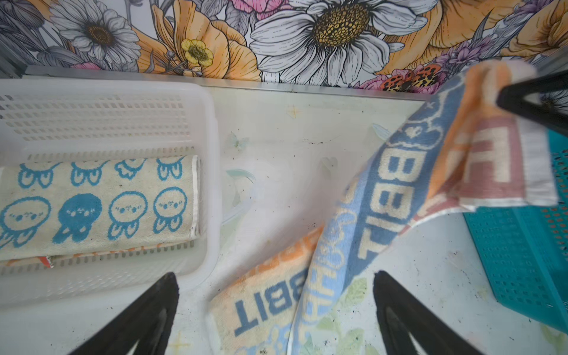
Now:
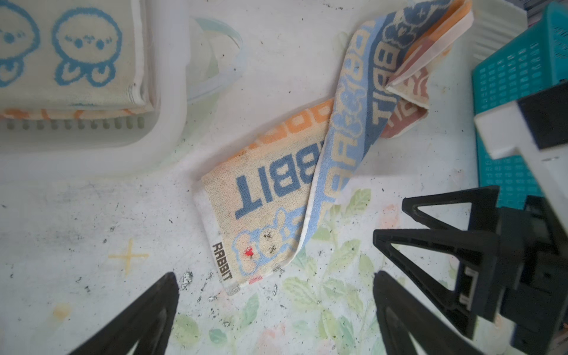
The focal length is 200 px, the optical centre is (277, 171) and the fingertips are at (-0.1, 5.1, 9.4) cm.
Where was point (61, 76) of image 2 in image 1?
[156, 227]
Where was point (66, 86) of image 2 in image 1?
[158, 233]
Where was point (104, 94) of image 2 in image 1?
[176, 236]
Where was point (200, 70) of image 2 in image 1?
[229, 202]
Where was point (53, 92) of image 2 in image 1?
[151, 238]
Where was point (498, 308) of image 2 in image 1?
out of view
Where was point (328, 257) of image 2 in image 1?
[333, 347]
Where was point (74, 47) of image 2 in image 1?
[163, 209]
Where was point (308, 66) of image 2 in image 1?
[301, 186]
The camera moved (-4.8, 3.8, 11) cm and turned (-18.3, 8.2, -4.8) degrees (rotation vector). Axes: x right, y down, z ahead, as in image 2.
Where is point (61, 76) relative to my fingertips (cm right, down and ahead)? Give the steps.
In image 1: (156, 227)
Lens distortion: small, but non-square pixels can throw off triangulation
Depth ≈ 15.2 cm
Right of the camera ≈ -16.4 cm
Down from the camera ≈ -6.7 cm
Offset = (right, down, depth) - fingertips = (-16.4, -6.7, 15.2) - (-0.1, 5.1, 9.4) = (-16.3, -11.8, 5.8) cm
Is that point where the fingertips would close? no
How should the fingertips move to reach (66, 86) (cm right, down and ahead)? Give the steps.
In image 1: (158, 233)
Lens distortion: small, but non-square pixels can throw off triangulation
Depth ≈ 15.1 cm
Right of the camera ≈ -16.0 cm
Down from the camera ≈ -6.0 cm
Offset = (right, down, depth) - fingertips = (-16.0, -6.0, 15.1) - (-0.1, 5.1, 9.4) = (-15.9, -11.1, 5.7) cm
Is that point where the fingertips would close? no
